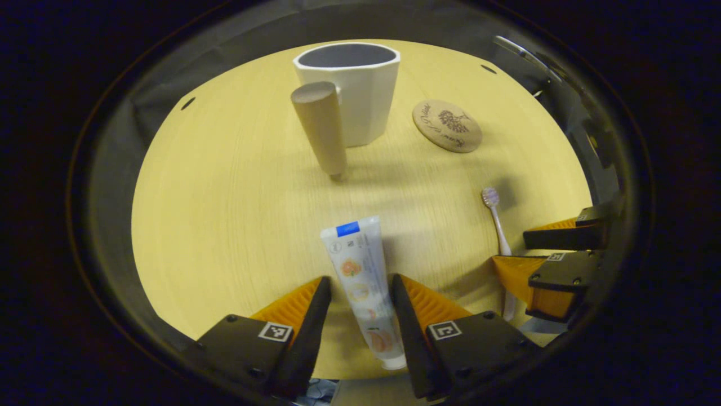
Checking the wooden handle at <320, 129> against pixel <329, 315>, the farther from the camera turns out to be pixel <329, 315>.
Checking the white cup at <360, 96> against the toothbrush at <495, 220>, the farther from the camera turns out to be the toothbrush.
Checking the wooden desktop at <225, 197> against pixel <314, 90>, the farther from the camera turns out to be the wooden desktop at <225, 197>.
